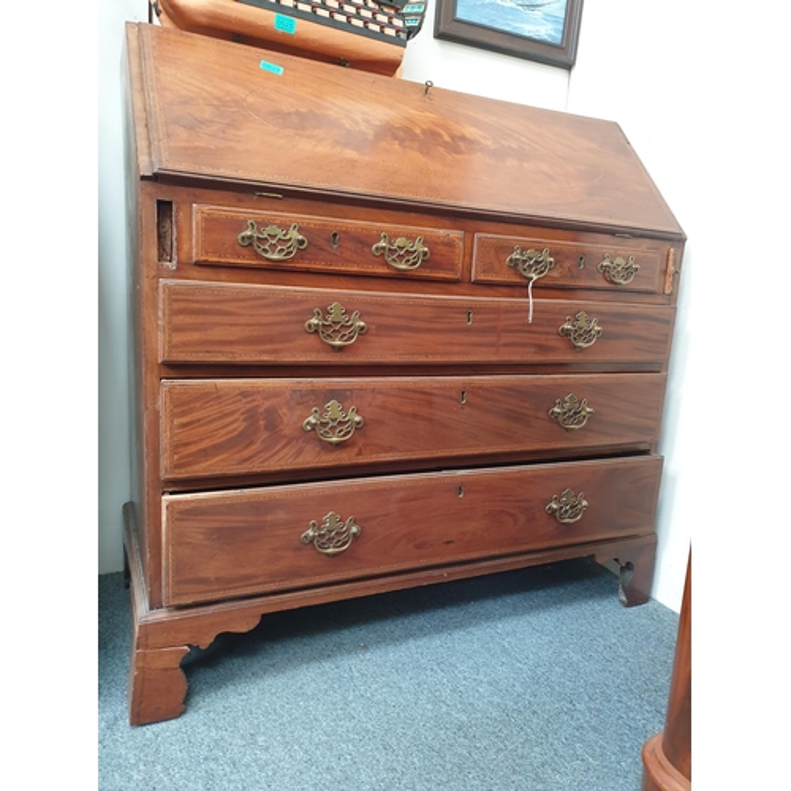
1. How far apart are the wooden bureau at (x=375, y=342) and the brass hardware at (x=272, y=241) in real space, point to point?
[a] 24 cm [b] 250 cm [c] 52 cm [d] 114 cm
a
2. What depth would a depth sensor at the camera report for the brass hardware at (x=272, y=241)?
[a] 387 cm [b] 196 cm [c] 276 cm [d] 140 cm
d
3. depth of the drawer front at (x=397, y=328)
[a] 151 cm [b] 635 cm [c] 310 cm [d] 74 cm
a
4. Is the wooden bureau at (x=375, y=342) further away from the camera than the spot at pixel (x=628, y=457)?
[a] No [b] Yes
a
